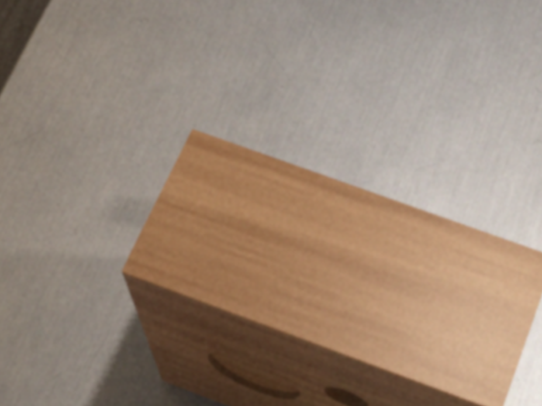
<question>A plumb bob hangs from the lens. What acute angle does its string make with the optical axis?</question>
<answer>27 deg.</answer>
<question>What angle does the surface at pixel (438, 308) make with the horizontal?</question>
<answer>0 deg.</answer>
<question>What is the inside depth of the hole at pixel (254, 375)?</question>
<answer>0.3 cm.</answer>
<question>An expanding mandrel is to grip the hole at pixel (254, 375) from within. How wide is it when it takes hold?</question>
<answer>4.2 cm.</answer>
